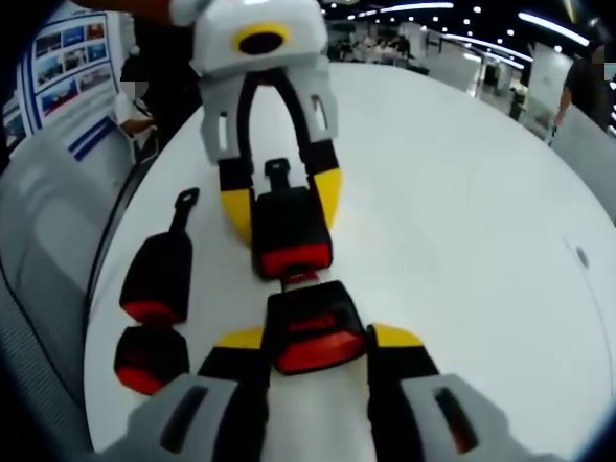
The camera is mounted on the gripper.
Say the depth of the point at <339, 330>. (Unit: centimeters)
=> 10.2 cm
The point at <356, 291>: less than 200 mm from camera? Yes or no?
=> yes
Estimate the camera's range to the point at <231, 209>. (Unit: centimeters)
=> 15.0 cm
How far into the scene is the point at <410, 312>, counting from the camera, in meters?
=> 0.130 m
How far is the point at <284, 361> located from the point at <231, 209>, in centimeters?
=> 10.6 cm
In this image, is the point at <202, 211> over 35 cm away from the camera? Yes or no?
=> no
